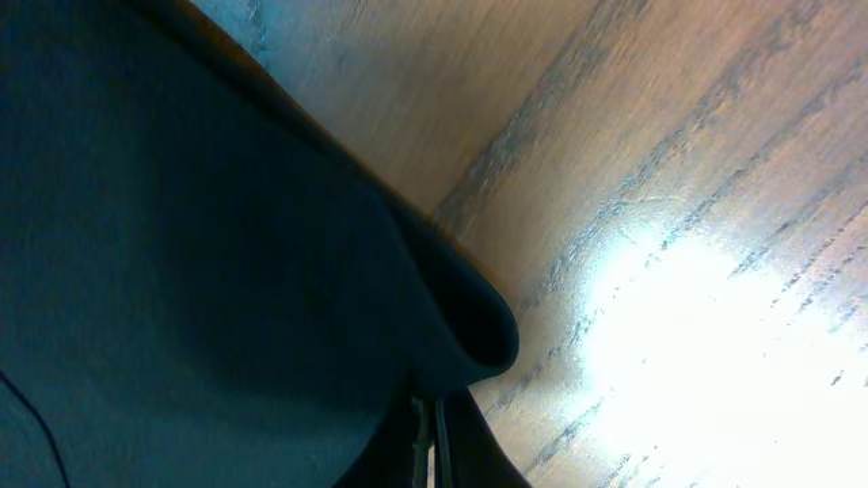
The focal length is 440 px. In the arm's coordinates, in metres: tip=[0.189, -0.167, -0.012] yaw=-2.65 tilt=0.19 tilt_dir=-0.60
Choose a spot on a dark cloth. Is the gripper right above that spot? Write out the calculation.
Dark cloth: pixel (239, 300)
Spot straight below the gripper: (429, 402)
Offset right in the picture: about -0.040 m
Offset up in the picture: about 0.023 m
Picture right, in the arm's axes = (cos(yaw), sin(yaw)) = (cos(-2.65), sin(-2.65)) = (-0.882, -0.472)
Picture up, in the arm's axes = (-sin(yaw), cos(yaw)) = (0.472, -0.882)
Move = offset right * picture right + offset up * picture up = -0.040 * (-0.882, -0.472) + 0.023 * (0.472, -0.882) = (0.046, -0.001) m
Goal = tip + move = (0.189, -0.167) + (0.046, -0.001) = (0.235, -0.168) m
Distance to move = sqrt(0.046^2 + (-0.001)^2) = 0.046 m
Lined up (within 0.02 m)? 0.046 >= 0.02, so no
